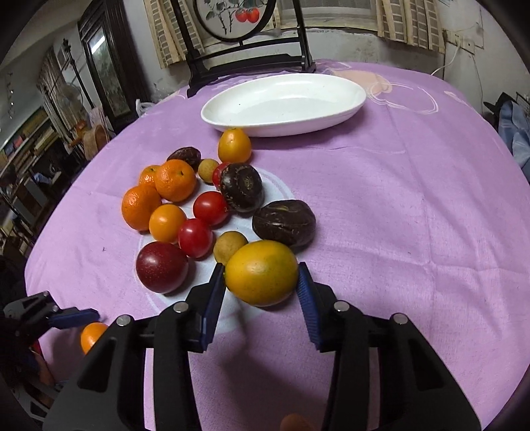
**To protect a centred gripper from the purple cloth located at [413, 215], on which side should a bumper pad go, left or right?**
Right

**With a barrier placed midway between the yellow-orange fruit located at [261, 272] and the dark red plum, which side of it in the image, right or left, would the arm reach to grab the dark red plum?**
Left

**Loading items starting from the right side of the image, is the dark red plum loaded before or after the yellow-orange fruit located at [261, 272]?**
After

